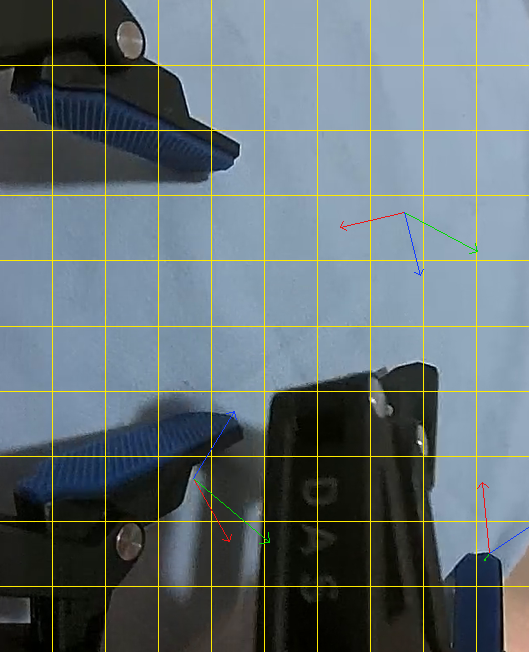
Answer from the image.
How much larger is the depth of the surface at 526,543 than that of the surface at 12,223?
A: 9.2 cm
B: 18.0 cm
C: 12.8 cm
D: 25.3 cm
A
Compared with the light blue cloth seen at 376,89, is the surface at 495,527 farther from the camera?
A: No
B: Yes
B
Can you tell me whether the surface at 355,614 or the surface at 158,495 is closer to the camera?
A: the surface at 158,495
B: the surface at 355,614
B
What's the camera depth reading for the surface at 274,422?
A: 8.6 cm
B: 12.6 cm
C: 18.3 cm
A
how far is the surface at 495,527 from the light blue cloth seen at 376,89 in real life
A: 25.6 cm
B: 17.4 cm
B
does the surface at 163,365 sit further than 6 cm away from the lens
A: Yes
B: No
A
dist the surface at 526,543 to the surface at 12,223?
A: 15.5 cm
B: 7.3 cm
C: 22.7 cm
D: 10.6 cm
C
